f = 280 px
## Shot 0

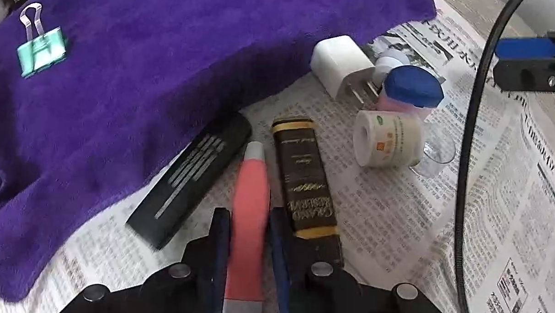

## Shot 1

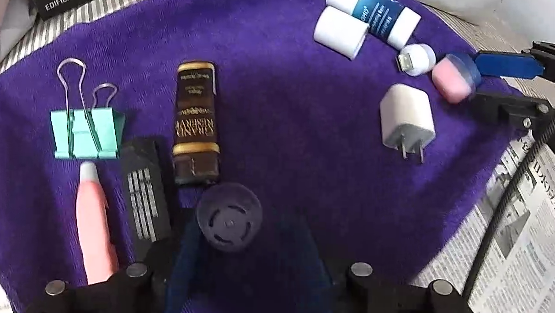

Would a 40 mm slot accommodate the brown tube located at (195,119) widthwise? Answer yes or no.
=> yes
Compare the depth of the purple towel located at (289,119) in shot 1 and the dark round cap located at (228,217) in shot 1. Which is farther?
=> purple towel
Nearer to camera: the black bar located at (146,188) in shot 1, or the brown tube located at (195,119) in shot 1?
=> black bar
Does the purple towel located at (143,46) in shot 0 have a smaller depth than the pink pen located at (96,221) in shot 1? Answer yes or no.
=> no
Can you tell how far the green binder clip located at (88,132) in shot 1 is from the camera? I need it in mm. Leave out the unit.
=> 131
